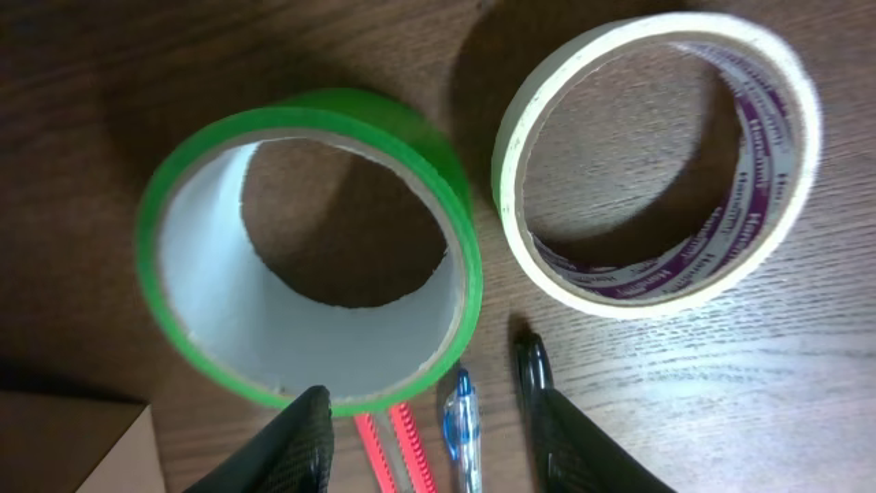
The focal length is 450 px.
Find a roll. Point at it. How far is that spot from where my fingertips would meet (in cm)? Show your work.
Where the fingertips would meet: at (433, 408), depth ≈ 9.5 cm
Roll: at (664, 285), depth ≈ 14.8 cm
Ahead = object depth − fingertip depth = 14.8 − 9.5 = 5.3 cm
Right of the fingertips ≈ 7.7 cm
Down from the fingertips ≈ -2.1 cm
Total distance = √(ahead² + right² + down²) = √(5.3² + 7.7² + (-2.1)²) = 9.6 cm
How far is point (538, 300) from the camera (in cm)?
17.3
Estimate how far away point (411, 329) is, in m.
0.150
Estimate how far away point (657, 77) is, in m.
0.139
